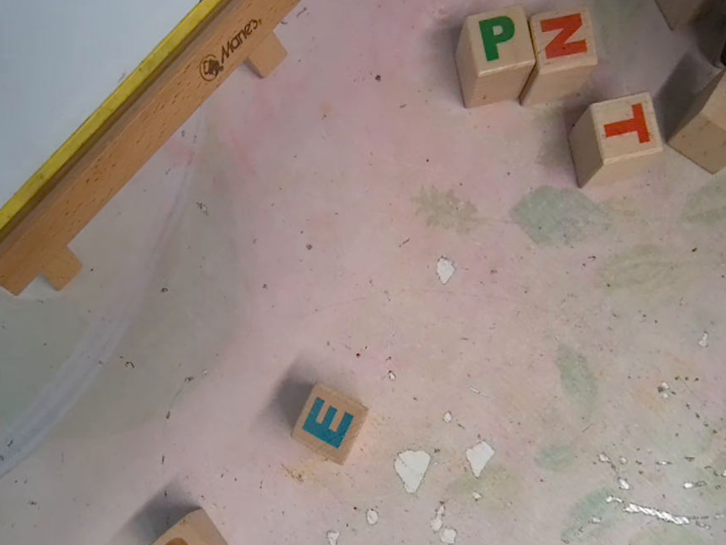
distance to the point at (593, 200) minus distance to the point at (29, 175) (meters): 0.059
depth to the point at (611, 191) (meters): 0.318
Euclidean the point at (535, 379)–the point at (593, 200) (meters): 0.094
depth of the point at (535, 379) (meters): 0.295
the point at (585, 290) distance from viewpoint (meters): 0.306
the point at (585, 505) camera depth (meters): 0.281
